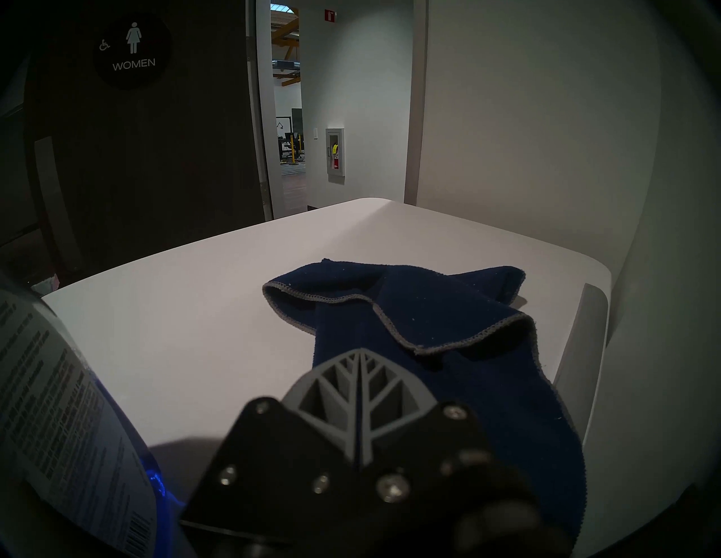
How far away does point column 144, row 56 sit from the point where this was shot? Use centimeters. about 70.6 cm
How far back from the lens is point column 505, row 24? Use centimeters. about 37.1 cm
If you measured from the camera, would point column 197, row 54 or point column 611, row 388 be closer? point column 611, row 388
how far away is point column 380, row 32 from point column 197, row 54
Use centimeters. about 193.9 cm
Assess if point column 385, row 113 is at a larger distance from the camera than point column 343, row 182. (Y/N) N
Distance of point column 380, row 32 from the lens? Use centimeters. about 205.3 cm
